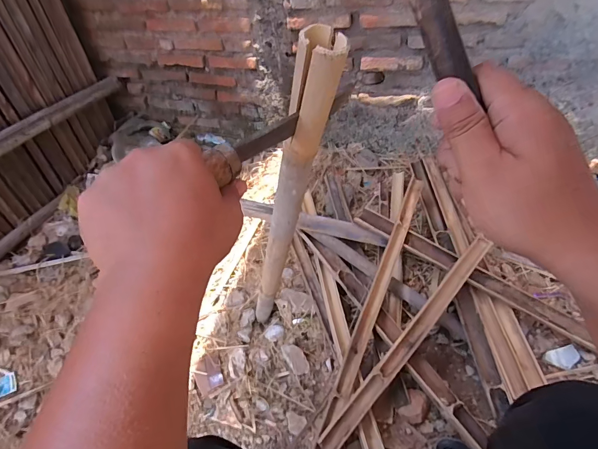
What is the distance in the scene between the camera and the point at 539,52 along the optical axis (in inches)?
46.99

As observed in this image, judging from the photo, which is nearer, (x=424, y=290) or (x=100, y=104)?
(x=424, y=290)

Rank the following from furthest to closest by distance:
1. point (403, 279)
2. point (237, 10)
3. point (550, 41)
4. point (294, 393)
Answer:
point (237, 10) > point (550, 41) > point (403, 279) > point (294, 393)

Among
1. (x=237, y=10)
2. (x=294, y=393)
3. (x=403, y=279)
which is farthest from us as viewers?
(x=237, y=10)

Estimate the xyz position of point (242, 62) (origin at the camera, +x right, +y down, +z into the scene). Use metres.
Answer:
(-0.231, -0.661, 1.450)

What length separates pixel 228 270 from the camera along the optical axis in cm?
109.0

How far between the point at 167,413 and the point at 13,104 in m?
1.560

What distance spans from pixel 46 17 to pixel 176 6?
50.7 cm

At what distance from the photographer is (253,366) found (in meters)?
0.870

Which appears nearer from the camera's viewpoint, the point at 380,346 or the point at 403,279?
the point at 380,346

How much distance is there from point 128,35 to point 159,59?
0.529 ft

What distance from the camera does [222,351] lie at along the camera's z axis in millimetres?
897

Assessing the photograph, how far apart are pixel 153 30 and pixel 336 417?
1.606m

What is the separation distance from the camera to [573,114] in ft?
3.987

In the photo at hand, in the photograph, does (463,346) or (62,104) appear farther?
(62,104)

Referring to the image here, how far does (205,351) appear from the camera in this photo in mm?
908

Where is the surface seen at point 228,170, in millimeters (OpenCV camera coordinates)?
(-58, -45, 294)

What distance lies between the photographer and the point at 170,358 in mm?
186

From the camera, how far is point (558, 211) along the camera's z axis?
185mm

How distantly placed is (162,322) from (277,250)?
41.9cm

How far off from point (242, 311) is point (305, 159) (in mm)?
673

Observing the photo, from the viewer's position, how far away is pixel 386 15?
1204 mm

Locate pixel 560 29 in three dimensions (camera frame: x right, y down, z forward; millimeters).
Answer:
(838, -625, 1141)
